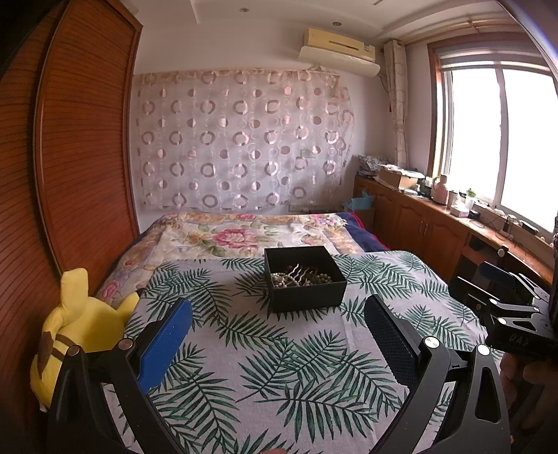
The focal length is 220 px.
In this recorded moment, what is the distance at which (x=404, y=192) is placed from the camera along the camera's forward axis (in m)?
1.577

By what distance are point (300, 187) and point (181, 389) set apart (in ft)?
7.079

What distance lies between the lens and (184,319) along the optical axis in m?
0.103

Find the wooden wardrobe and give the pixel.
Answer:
(70,157)

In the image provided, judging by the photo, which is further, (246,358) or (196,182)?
(196,182)

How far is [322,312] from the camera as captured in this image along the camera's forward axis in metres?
0.350

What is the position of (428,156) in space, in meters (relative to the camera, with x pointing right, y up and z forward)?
(1.447, 0.785, 1.592)

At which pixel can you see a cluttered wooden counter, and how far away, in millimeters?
[436, 213], 1213 millimeters

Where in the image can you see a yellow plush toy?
(77,332)

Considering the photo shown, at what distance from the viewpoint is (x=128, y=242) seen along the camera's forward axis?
1.061 m

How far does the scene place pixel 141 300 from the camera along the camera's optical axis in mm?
336

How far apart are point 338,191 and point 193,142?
1611 mm

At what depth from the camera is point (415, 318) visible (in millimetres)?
322

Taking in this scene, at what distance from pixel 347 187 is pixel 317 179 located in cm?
38.9

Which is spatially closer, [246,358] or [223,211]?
[246,358]

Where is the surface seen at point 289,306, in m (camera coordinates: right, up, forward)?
(0.017, -0.114, 0.344)

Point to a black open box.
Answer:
(305, 279)

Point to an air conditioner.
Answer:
(340, 49)

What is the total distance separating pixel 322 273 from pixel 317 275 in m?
0.015

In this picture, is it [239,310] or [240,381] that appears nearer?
[240,381]

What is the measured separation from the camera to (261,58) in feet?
5.157

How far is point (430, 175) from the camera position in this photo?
5.282 ft

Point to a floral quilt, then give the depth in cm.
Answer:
[244,234], 127.4 cm
